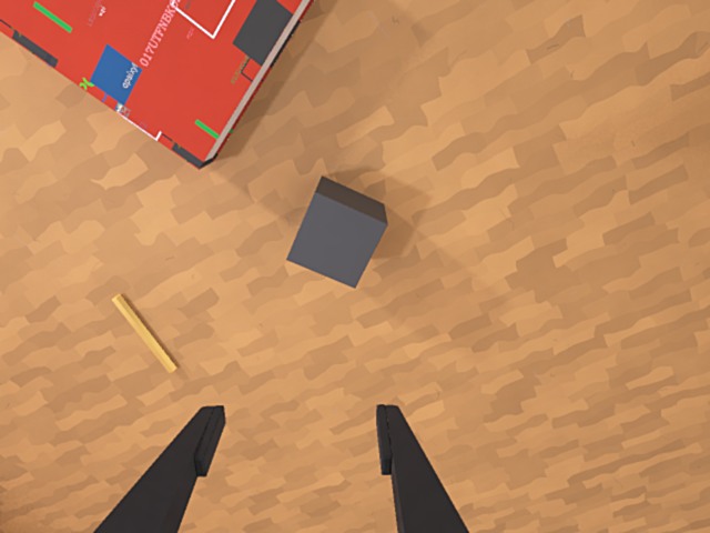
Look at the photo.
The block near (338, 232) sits 27cm from the camera.
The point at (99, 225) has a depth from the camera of 32cm.
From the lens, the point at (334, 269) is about 28cm away.
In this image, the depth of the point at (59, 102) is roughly 29cm.
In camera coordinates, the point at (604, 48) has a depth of 27cm.
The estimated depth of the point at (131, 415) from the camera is 39cm.
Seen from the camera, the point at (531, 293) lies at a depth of 34cm.
